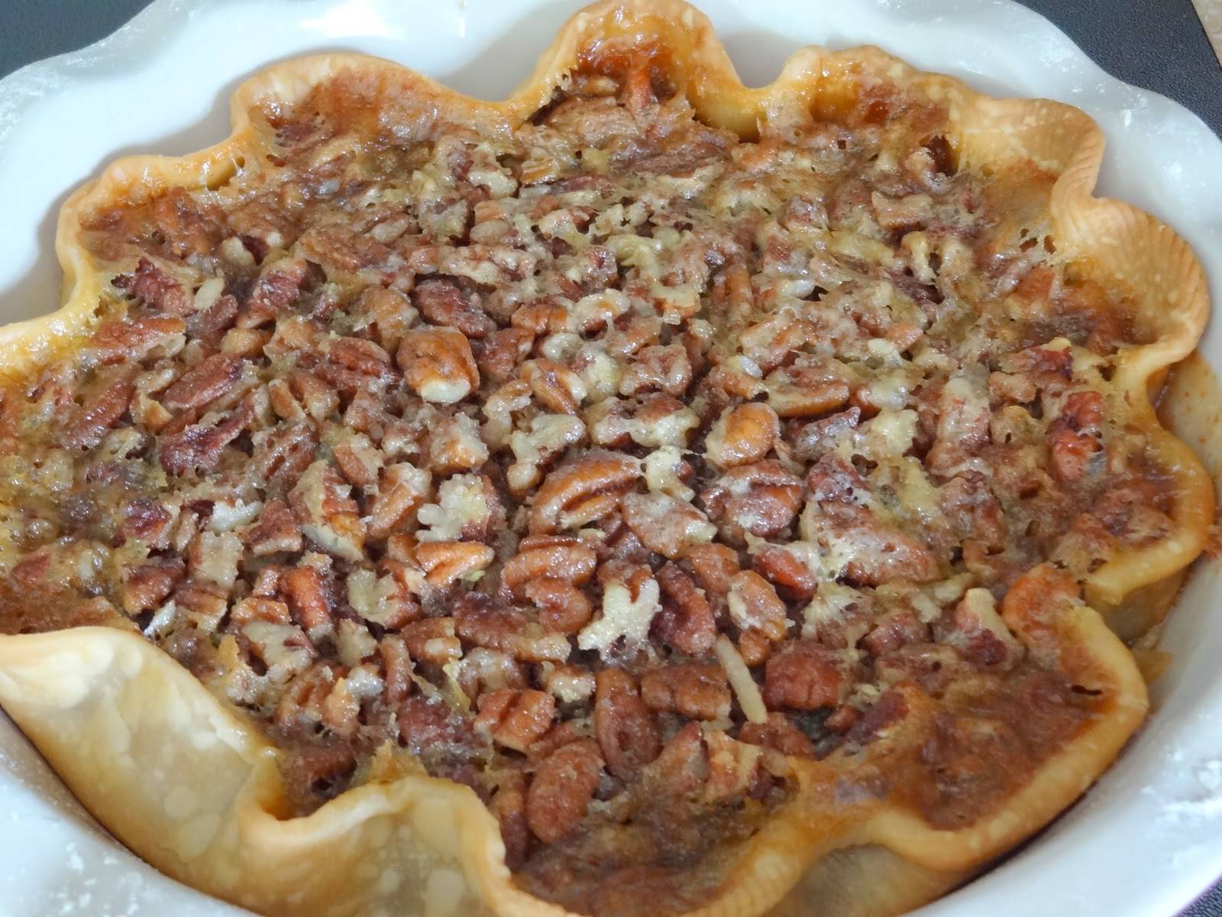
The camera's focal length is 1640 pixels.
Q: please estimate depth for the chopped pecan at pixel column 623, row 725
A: around 291 millimetres
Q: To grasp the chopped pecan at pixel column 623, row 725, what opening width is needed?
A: around 11 millimetres
